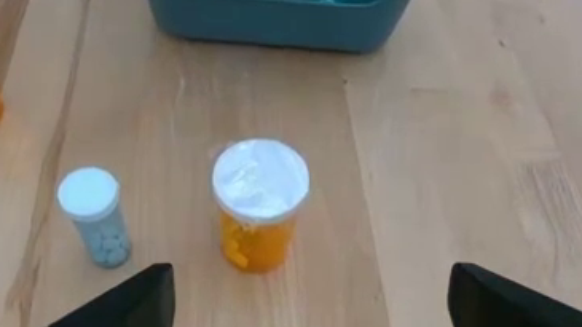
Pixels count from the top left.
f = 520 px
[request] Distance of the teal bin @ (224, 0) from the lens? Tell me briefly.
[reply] Maybe 13.2 inches.
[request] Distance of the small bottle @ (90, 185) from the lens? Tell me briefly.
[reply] Maybe 9.3 inches.
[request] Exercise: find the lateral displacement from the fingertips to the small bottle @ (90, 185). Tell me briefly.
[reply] 3.5 inches left, roughly.
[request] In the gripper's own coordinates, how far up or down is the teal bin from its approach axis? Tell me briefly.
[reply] About 2.2 inches up.
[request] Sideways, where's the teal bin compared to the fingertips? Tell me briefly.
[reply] 1.4 inches left or so.
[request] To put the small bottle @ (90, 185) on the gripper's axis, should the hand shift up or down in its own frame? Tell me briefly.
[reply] Move down.
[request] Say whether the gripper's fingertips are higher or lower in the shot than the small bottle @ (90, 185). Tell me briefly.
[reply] In the shot, the gripper's fingertips appear lower than the small bottle @ (90, 185).
